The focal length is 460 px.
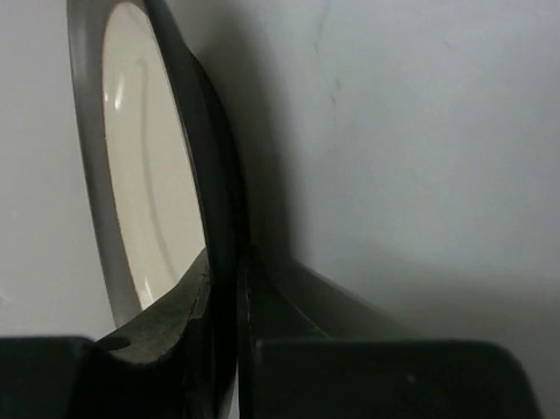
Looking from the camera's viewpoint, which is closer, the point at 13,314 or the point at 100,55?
the point at 100,55

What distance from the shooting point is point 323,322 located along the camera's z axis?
0.118m

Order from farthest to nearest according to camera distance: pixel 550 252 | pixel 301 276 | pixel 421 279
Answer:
1. pixel 301 276
2. pixel 421 279
3. pixel 550 252

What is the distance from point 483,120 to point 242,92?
0.304ft

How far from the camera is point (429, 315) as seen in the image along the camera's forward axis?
0.272 feet

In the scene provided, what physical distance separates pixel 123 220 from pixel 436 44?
0.743 feet

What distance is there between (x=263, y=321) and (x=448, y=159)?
43 millimetres

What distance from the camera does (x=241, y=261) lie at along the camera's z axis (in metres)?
0.126

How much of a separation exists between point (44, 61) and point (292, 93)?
1.242 ft

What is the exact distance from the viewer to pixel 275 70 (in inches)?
4.87

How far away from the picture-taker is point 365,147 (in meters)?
0.093

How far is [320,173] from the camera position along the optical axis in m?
0.110

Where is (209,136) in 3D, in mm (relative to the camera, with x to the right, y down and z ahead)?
(-19, -20, 123)

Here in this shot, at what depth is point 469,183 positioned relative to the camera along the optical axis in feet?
0.234

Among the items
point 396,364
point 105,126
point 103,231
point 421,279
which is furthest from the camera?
point 103,231

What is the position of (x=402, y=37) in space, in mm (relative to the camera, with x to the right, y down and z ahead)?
(21, -30, 80)

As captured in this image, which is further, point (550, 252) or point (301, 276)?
point (301, 276)

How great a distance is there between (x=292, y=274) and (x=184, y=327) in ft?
0.174

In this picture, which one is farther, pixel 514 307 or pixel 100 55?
pixel 100 55

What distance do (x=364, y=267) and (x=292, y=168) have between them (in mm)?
36

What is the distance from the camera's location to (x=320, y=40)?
103 mm

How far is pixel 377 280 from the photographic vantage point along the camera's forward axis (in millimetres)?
96

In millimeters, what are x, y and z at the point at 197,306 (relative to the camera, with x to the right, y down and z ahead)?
(-17, 20, 93)
